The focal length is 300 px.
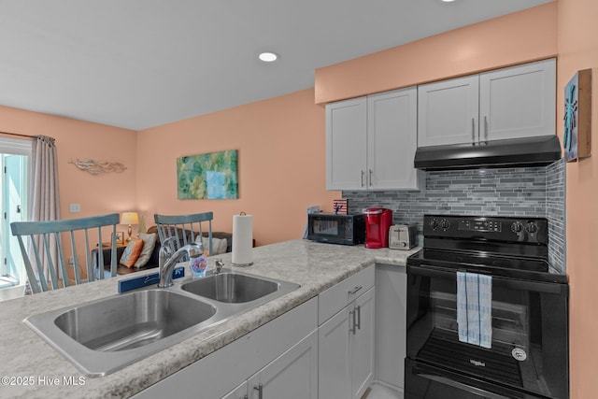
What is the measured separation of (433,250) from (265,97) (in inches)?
94.4

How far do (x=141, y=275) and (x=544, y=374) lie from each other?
76.0 inches

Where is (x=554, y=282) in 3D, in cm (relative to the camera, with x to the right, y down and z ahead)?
(122, 40, 141)

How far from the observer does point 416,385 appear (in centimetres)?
174

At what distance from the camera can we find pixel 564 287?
1386 millimetres

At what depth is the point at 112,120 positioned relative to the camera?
4328 millimetres

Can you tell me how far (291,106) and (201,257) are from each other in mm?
2281

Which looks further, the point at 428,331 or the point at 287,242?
the point at 287,242

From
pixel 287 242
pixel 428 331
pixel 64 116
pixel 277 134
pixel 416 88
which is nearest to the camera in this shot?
pixel 428 331

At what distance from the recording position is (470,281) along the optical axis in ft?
5.13

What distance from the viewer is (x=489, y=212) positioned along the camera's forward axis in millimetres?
2094

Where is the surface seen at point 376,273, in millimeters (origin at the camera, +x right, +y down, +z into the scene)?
(515, 493, 1981)

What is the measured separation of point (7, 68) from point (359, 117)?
3.10 meters

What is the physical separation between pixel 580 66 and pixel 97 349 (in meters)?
2.21

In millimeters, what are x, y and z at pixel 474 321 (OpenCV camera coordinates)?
(918, 641, 1554)

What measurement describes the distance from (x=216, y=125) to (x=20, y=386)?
12.0 feet

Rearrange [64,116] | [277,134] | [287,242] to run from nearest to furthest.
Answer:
[287,242] → [277,134] → [64,116]

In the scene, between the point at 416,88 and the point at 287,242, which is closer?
the point at 416,88

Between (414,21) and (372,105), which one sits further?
(372,105)

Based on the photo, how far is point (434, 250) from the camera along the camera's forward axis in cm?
213

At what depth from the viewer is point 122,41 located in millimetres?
2176

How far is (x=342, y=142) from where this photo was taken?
2502 millimetres

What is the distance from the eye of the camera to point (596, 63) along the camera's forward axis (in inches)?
42.3
